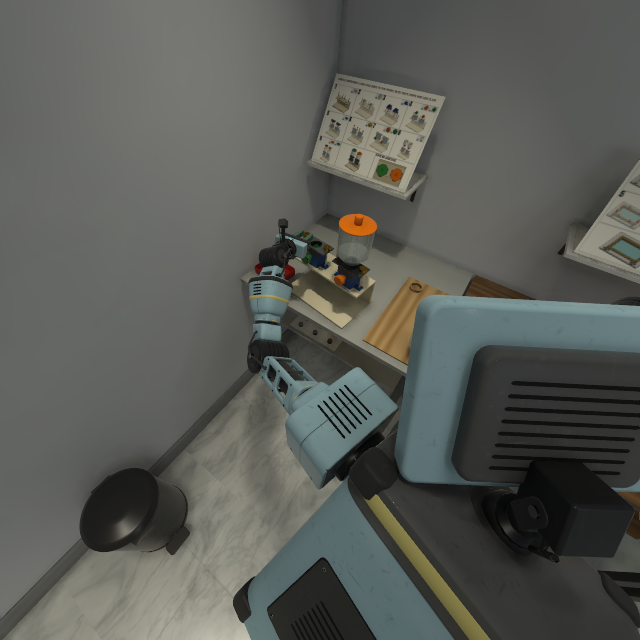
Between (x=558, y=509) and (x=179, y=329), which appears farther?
(x=179, y=329)

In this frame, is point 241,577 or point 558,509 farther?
point 241,577

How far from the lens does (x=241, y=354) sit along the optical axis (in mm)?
1527

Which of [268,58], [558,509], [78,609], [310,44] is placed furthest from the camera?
[78,609]

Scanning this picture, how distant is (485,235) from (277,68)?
96.4 centimetres

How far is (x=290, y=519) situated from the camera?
1305 mm

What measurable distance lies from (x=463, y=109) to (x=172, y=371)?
4.660ft

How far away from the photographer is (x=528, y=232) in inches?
42.51

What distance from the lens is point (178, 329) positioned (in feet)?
3.464

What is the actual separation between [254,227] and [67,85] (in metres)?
0.647

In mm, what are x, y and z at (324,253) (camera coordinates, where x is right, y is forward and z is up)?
(16, 999, 233)

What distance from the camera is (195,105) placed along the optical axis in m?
0.733

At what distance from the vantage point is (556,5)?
73.1cm

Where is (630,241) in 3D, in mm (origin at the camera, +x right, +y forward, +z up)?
(870, 800, 220)

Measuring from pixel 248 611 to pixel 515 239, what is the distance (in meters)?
1.362

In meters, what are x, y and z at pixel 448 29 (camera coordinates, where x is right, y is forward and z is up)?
(0.390, 0.867, 0.882)

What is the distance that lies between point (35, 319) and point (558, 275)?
5.447 feet

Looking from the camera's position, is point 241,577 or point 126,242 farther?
point 241,577

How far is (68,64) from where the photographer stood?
517mm

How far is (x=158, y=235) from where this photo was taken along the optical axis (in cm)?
81.6

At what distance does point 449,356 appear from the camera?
294 mm

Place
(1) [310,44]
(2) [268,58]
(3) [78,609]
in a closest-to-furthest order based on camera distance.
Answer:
(2) [268,58] < (1) [310,44] < (3) [78,609]

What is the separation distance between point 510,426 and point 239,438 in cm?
147.0
